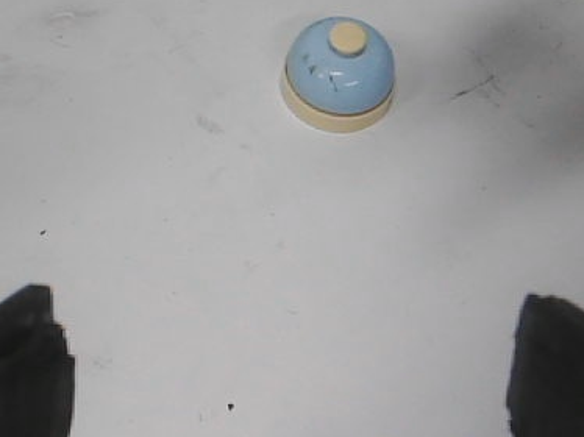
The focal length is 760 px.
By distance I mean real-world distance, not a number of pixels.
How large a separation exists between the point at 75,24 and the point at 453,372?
274 mm

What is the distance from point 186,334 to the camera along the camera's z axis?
1.151ft

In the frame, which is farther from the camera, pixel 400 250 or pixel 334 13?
pixel 334 13

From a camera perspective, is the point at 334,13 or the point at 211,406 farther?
the point at 334,13

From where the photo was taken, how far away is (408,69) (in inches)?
17.29

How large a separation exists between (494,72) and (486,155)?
0.06 meters

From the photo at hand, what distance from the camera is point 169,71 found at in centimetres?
41.9

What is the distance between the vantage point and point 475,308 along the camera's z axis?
373mm

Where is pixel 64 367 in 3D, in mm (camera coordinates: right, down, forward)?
(-31, 20, 106)

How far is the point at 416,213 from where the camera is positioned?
395 mm

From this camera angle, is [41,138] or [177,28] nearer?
[41,138]

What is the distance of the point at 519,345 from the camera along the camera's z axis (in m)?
0.11

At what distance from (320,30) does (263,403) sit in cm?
18.8

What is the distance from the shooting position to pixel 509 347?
36.6cm

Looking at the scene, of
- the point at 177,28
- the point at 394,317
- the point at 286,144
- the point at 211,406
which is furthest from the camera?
the point at 177,28

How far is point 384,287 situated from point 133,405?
0.418ft

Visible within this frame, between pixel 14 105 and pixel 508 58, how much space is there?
281 millimetres

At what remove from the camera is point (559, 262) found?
1.282ft

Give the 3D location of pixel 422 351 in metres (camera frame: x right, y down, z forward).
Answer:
(0.061, 0.062, 0.360)

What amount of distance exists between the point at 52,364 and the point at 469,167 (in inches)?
13.33

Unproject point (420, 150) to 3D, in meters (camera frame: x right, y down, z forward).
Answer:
(0.070, -0.037, 0.414)

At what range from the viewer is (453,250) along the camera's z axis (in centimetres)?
38.7

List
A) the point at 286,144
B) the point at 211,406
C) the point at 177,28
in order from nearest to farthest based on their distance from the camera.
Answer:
the point at 211,406 → the point at 286,144 → the point at 177,28
